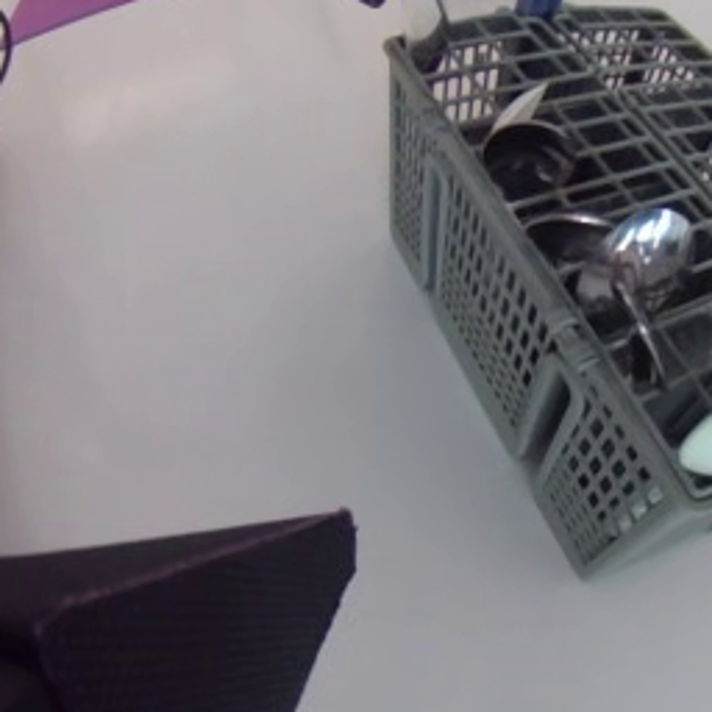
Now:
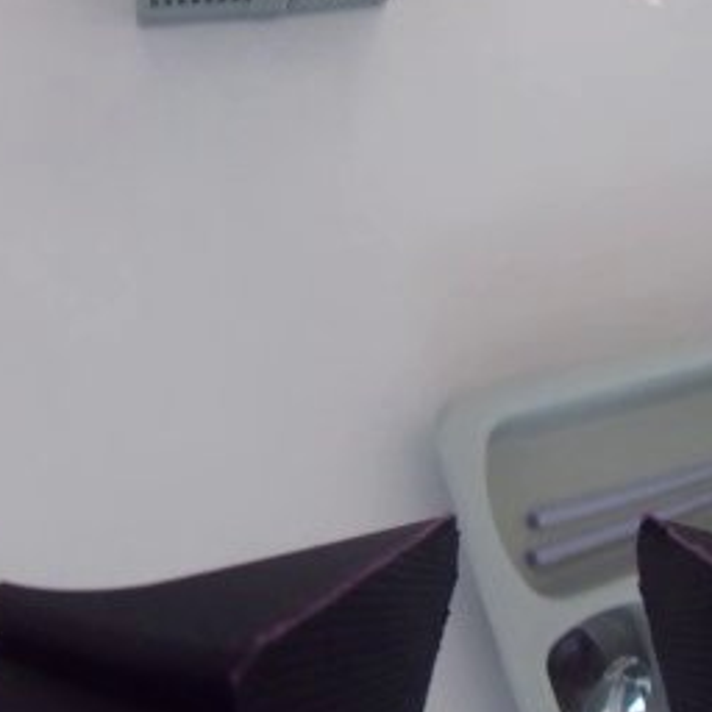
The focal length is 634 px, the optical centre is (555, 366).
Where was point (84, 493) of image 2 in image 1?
out of view
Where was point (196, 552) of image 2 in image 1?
out of view
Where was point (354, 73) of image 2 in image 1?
out of view
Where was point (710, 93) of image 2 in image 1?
out of view
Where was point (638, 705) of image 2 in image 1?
out of view
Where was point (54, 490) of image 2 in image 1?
out of view
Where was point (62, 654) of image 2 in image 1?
on the gripper
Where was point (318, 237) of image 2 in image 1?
out of view
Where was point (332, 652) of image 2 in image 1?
on the gripper
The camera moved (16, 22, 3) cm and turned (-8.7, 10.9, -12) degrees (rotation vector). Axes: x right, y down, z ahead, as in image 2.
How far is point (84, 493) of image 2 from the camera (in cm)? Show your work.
Match in image 1: out of view, so can't triangulate
Depth by eye ≈ 18.0 cm
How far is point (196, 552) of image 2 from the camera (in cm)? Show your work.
Match in image 1: out of view, so can't triangulate
Depth by eye ≈ 19.4 cm
